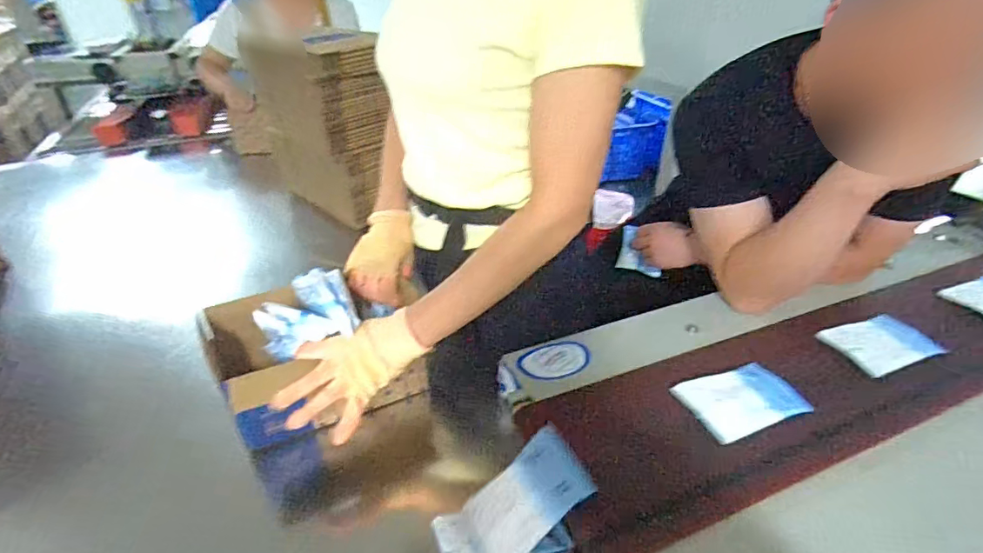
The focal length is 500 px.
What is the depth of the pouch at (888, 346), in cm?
67.0
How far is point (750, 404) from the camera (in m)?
0.582
